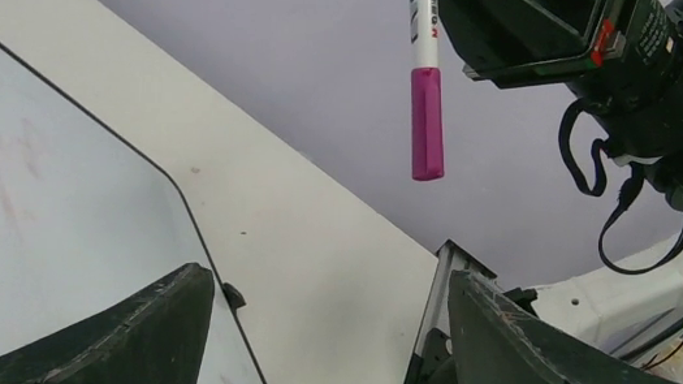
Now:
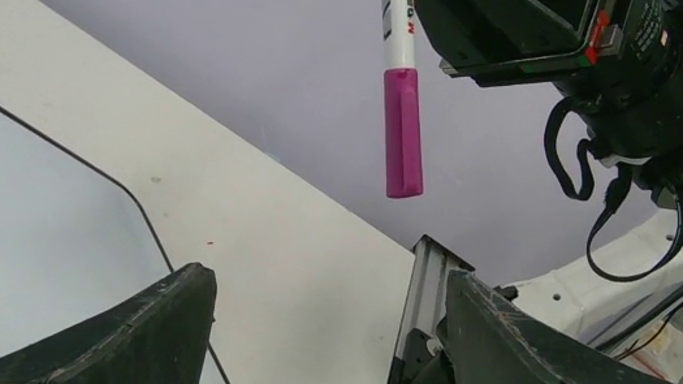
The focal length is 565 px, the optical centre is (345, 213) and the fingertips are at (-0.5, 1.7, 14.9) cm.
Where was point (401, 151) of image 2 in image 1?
[425, 137]
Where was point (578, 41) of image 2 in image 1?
[584, 45]
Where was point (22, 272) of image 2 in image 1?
[81, 241]
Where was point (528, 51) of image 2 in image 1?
[540, 55]
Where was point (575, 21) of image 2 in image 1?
[581, 28]
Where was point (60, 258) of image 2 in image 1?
[112, 232]
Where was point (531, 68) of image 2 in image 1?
[544, 70]
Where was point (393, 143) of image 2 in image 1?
[418, 131]
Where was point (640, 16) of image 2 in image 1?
[645, 24]
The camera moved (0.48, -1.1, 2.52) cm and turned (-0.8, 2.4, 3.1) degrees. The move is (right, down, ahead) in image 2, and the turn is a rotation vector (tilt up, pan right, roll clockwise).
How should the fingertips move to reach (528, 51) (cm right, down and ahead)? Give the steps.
Match in image 1: (540, 55)
Lens distortion: too large to triangulate
Depth ≈ 20.8 cm
Right of the camera = (x − centre x) × depth ÷ focal length = (528 − 345) × 20.8 ÷ 565 = 6.7 cm
Down from the camera = (y − centre y) × depth ÷ focal length = (51 − 213) × 20.8 ÷ 565 = -6.0 cm
From the fingertips = (right, down, depth) − fingertips = (6.7, -6.0, 20.8) − (-0.5, 1.7, 14.9) = (7.2, -7.7, 5.9) cm
Between the fingers? no
